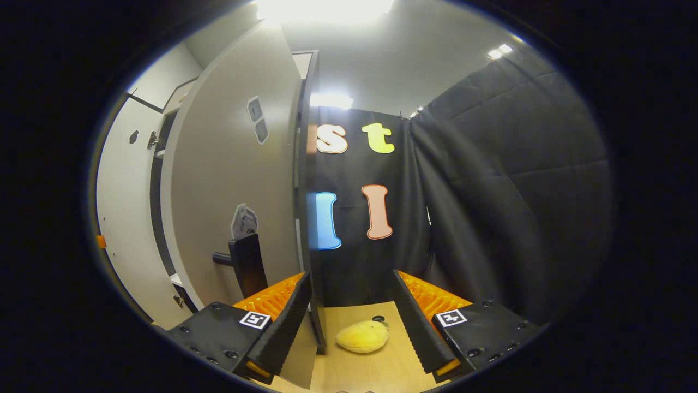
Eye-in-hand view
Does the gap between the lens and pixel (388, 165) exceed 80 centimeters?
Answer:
Yes.
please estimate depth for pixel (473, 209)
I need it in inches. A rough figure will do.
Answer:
25
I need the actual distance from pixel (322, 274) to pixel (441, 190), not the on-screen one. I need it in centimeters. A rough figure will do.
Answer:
80
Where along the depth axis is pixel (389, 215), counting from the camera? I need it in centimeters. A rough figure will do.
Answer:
94
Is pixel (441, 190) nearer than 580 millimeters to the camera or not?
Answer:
No.
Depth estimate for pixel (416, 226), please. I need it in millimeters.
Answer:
964
